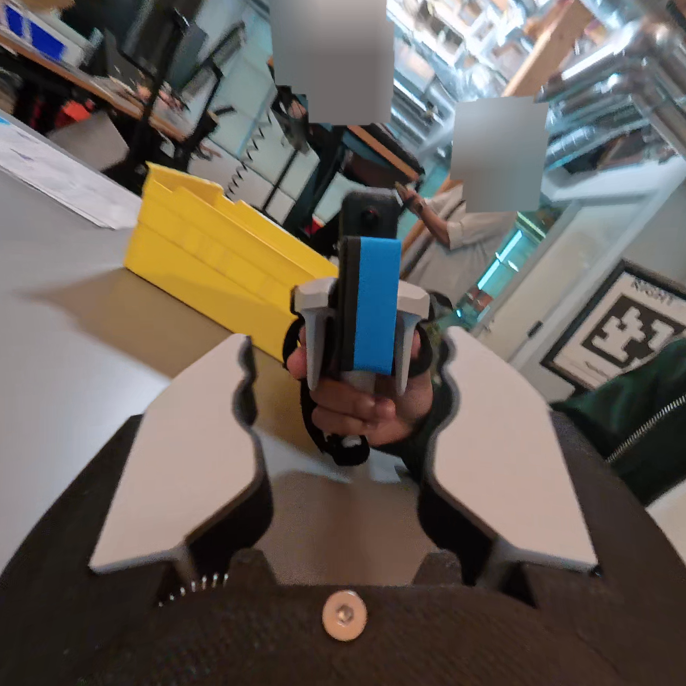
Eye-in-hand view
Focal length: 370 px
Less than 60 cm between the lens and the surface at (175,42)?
no

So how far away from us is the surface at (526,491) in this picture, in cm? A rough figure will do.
approx. 7 cm

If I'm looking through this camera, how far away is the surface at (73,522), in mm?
approx. 65 mm

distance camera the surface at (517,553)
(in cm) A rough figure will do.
approx. 6 cm

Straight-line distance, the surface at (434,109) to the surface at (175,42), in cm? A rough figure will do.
approx. 498 cm

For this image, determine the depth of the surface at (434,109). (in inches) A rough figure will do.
approx. 203 in

